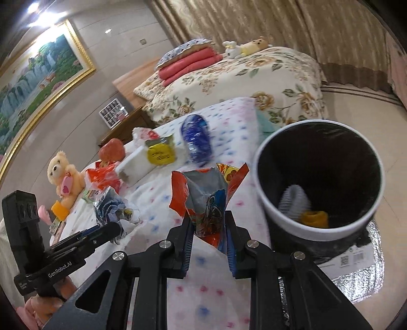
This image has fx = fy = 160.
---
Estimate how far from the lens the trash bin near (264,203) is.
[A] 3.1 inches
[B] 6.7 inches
[B]
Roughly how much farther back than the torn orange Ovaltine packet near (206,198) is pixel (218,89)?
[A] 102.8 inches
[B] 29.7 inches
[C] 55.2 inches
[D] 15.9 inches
[B]
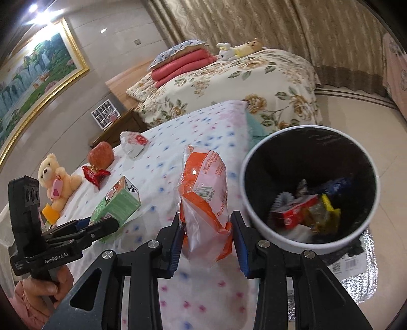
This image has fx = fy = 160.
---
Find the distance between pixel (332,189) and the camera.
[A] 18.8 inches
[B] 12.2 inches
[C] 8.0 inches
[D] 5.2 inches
[C]
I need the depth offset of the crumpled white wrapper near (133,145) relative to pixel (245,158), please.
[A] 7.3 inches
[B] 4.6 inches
[B]
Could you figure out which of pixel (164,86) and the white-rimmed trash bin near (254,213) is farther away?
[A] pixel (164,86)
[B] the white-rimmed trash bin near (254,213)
[A]
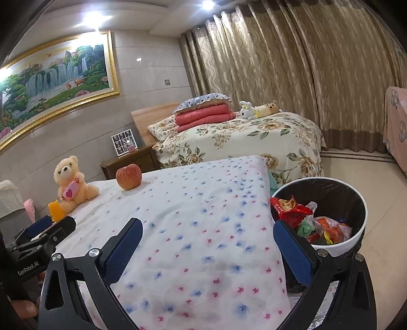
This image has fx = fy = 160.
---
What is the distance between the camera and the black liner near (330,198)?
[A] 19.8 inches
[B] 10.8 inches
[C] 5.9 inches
[B]
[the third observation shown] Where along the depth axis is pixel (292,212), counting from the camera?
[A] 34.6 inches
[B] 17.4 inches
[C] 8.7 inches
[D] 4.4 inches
[C]
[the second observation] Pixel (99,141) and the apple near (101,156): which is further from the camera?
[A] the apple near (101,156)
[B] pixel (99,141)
[B]
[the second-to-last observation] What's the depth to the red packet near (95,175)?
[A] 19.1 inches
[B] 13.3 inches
[B]
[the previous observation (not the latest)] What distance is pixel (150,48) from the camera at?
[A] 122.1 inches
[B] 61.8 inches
[B]
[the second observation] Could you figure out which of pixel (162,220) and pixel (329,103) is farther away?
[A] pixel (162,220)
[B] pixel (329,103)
[B]
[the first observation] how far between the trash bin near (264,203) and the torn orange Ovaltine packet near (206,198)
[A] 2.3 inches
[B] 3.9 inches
[B]
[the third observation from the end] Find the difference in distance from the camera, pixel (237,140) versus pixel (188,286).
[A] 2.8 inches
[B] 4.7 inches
[B]
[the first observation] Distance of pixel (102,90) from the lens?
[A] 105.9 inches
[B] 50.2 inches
[B]
